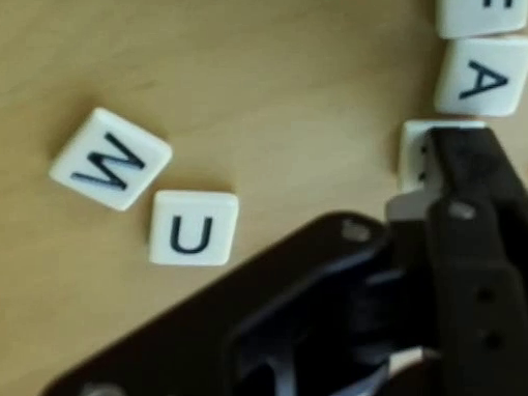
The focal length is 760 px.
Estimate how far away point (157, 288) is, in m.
0.18
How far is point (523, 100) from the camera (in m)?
0.17
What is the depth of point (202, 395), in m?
0.09
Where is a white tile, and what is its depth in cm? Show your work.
Position in the image: (114, 156)
Opposite edges: (71, 140), (151, 183)
Size in the image = √((151 − 71)² + (183 − 140)²) = 91 px
Physical size ≈ 1.9 cm
Distance from the camera = focal length × physical size / size in the image = 760 × 1.9 / 91 = 15.9 cm
